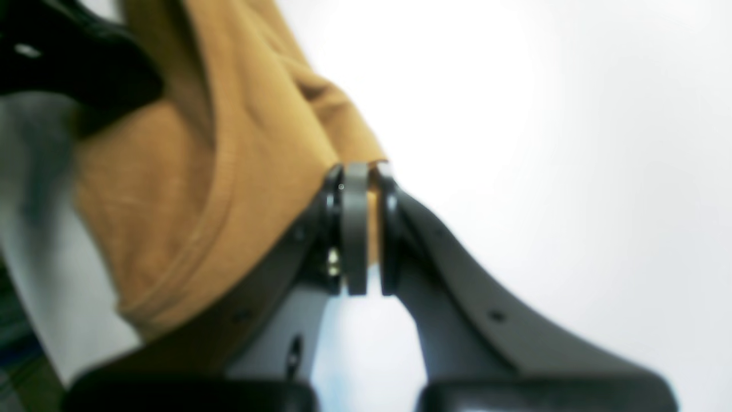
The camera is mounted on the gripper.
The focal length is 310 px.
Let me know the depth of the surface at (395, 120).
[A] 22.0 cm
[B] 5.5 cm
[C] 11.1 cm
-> A
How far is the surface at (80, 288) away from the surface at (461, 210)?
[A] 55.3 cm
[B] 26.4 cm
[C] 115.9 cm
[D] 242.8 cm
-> B
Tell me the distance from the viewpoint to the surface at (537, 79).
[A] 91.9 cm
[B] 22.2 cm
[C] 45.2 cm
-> B
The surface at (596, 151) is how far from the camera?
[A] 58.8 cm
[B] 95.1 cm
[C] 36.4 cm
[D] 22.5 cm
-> D
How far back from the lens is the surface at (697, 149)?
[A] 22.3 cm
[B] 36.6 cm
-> A
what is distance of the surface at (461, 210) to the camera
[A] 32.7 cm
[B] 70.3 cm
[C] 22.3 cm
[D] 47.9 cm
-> C
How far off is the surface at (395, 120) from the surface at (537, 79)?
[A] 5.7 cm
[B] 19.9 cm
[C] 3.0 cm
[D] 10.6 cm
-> D
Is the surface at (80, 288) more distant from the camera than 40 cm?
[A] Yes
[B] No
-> B
